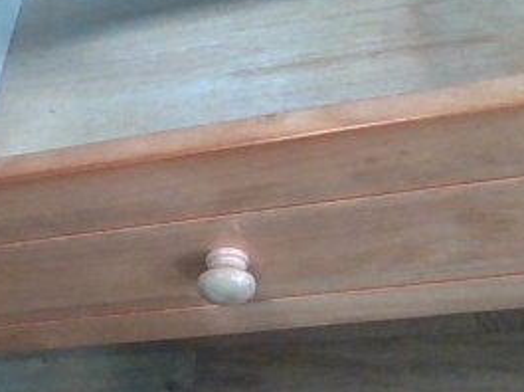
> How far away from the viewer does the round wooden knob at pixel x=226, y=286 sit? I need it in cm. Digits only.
33.0
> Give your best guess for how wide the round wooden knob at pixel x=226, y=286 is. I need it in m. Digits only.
0.021
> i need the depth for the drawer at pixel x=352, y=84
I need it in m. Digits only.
0.430
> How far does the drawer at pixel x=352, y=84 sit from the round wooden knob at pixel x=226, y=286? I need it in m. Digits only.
0.162
